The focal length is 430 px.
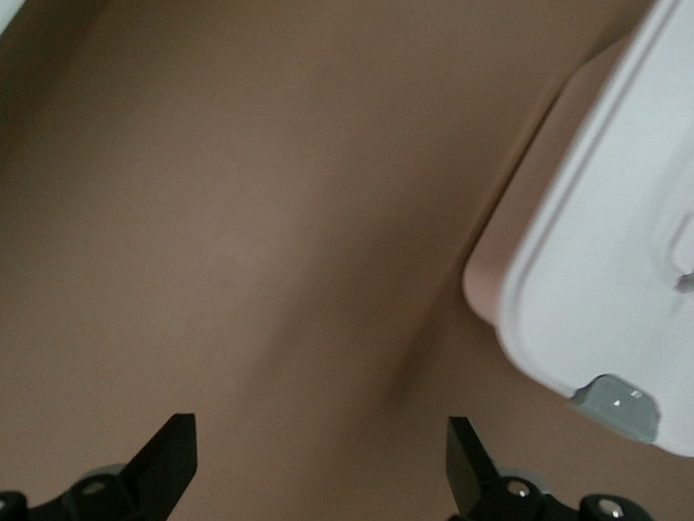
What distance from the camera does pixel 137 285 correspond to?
37.9 centimetres

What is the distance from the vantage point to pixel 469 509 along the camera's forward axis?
10.8 cm

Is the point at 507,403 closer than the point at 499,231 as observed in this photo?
No

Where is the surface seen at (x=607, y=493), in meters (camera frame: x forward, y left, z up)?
(0.442, -0.277, -0.247)

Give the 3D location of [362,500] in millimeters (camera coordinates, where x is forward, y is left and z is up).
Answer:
(412, -15, -236)

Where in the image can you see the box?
(610,273)

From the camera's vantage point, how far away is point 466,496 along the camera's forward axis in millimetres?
121

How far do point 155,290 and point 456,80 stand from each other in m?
0.335

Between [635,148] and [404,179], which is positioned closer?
[635,148]

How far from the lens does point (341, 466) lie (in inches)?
15.99

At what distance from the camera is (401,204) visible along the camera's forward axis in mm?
395

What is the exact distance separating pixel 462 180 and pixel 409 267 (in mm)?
96

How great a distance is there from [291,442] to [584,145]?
13.61 inches

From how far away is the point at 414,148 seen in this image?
15.54 inches

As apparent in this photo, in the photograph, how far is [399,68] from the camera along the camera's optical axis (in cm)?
39.1

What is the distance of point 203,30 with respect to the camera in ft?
1.212

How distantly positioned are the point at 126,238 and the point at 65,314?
0.085m

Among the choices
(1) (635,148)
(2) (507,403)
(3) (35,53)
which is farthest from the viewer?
(2) (507,403)
